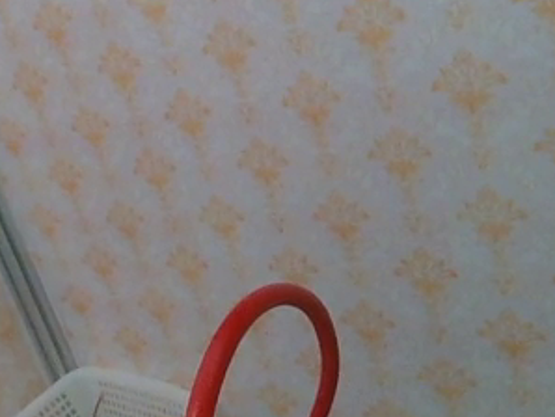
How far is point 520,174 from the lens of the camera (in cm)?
61.5

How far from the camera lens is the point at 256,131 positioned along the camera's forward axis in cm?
71.6

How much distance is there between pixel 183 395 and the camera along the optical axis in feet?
3.060

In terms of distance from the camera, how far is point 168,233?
84.1cm

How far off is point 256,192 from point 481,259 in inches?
8.96

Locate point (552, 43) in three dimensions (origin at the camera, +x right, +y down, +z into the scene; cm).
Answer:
(20.1, -12.2, 55.5)

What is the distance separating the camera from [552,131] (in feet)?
1.925

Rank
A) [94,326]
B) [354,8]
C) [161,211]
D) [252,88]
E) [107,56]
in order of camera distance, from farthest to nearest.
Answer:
[94,326]
[161,211]
[107,56]
[252,88]
[354,8]

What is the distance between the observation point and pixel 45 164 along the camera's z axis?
0.885 metres

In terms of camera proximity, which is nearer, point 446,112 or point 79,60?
point 446,112

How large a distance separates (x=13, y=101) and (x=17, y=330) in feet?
1.123

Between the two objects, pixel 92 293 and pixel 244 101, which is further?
pixel 92 293

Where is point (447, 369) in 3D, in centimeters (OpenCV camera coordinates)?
(16.7, 15.9, 74.6)

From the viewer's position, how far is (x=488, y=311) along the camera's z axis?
2.270 ft

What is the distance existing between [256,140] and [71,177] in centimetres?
27.9

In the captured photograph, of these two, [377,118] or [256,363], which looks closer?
[377,118]

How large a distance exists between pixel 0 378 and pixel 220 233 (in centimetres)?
42.2

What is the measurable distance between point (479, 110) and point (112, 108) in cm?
39.2

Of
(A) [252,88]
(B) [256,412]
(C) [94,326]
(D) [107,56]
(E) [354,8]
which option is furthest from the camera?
(C) [94,326]

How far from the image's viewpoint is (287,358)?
33.28 inches

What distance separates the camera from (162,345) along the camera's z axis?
0.944m

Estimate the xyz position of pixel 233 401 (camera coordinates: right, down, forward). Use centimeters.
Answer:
(-5.7, 24.3, 92.5)

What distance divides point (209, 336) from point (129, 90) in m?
0.319
